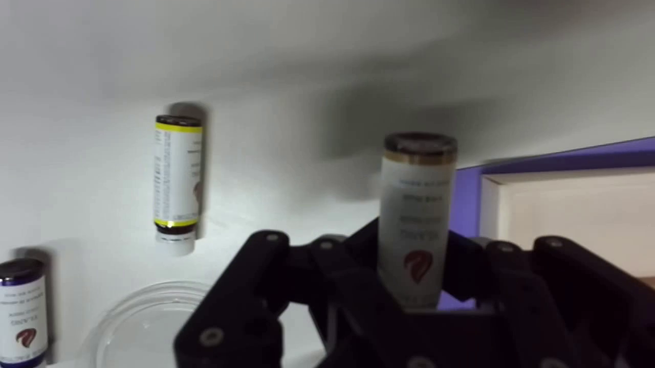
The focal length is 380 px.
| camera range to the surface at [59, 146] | 216 millimetres |
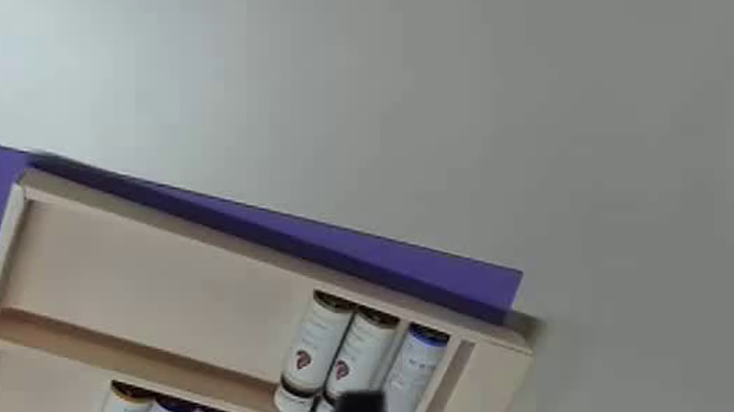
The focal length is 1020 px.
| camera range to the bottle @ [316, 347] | 559 millimetres |
